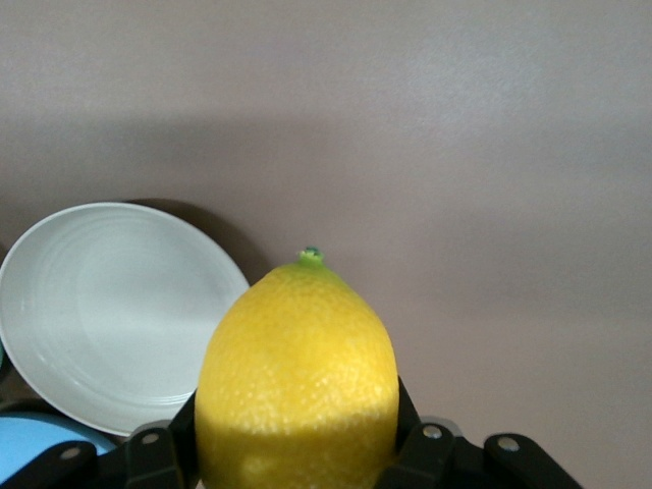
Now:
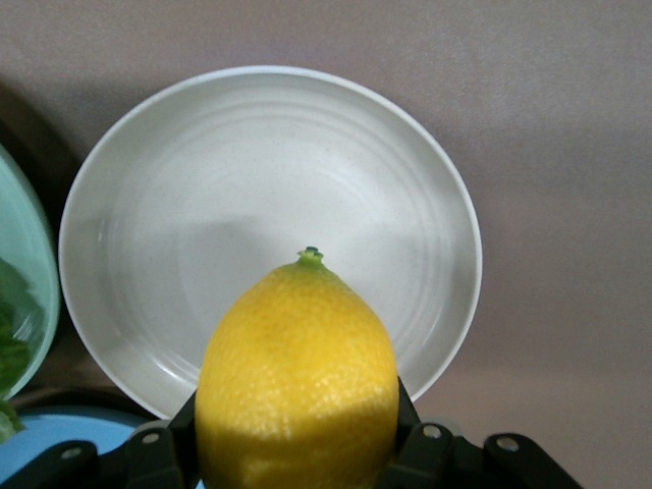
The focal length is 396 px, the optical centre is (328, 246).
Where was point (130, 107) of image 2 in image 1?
[39, 218]
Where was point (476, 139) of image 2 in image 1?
[262, 223]
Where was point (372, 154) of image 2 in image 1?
[187, 240]
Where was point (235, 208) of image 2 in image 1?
[110, 277]
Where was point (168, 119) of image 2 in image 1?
[56, 228]
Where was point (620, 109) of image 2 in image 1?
[357, 198]
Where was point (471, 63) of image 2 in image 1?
[246, 177]
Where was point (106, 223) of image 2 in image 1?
[28, 291]
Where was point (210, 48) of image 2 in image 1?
[81, 181]
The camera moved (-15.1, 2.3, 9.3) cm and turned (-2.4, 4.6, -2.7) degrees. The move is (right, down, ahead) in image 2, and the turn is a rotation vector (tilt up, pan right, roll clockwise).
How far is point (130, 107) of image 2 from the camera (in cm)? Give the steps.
In image 1: (39, 218)
Lens distortion: small
Corrected for the turn = (39, 218) rotated by (2.4, -4.6, 2.7) degrees = (-12, 184)
Shift in x = -12 - 130 = -142 px
Pixels from centre = -12 - 328 = -340 px
Depth = (focal length * move right - pixels from centre * move ahead) / shift = (396 * (-15.1) - (-340) * 9.3) / (-142) = (-5979.6 - (-3162)) / (-142) = -2817.6 / (-142) = 19.8 cm
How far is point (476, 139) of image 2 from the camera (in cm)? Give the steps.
In image 1: (262, 223)
Lens distortion: small
Corrected for the turn = (262, 223) rotated by (2.4, -4.6, 2.7) degrees = (230, 202)
Shift in x = 230 - 476 = -246 px
Pixels from centre = 230 - 328 = -98 px
Depth = (focal length * move right - pixels from centre * move ahead) / shift = (396 * (-15.1) - (-98) * 9.3) / (-246) = (-5979.6 - (-911.4)) / (-246) = -5068.2 / (-246) = 20.6 cm
